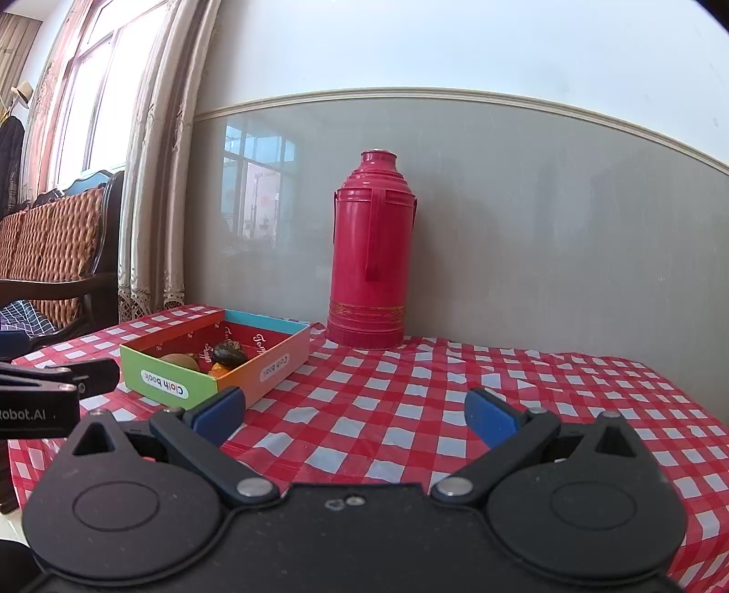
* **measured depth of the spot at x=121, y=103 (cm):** 101.9
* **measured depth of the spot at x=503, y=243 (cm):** 66.0
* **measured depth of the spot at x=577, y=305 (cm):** 62.8
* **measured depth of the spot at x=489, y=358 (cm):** 59.8
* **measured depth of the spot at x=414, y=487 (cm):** 5.7
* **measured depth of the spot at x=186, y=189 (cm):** 86.2
